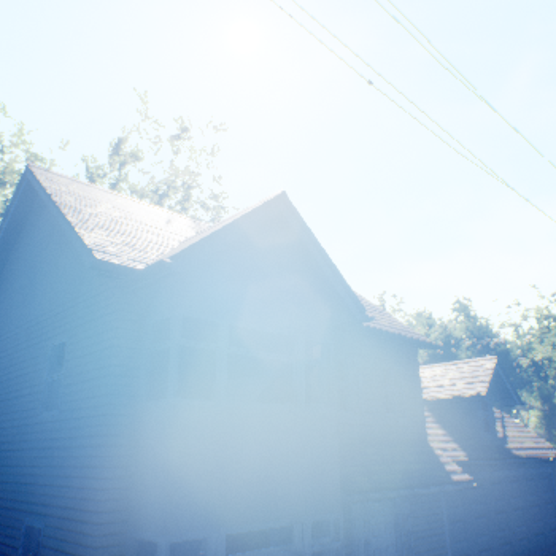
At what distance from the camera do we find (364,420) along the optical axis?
1353 centimetres

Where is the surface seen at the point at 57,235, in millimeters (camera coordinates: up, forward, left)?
(1057, 12656, 5497)

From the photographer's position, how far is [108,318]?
9.54m

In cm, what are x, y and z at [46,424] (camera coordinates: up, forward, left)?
(-300, 1052, 473)

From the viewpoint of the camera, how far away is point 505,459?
18.2 meters

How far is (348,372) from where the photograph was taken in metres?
14.1

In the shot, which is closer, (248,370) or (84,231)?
(84,231)

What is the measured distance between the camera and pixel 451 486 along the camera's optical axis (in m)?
13.0

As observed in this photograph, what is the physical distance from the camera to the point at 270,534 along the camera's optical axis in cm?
1868

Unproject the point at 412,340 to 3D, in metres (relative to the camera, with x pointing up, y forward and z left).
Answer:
(-1.88, 15.35, -4.03)

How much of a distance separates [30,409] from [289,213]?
716 cm

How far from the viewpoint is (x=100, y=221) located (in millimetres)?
11595

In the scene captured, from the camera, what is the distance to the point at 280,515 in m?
9.36

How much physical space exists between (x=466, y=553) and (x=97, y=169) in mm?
30446

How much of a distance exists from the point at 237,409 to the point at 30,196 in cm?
950

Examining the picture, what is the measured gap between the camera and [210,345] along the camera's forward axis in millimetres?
9166

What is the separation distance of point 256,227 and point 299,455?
4.65 metres

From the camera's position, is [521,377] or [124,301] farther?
[521,377]

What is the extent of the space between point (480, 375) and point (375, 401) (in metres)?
6.72

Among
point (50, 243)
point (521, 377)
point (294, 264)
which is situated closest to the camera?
point (294, 264)

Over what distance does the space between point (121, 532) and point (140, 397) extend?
7.02 ft

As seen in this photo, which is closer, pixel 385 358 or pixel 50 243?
pixel 50 243

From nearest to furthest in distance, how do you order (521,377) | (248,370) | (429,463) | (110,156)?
(429,463)
(248,370)
(110,156)
(521,377)
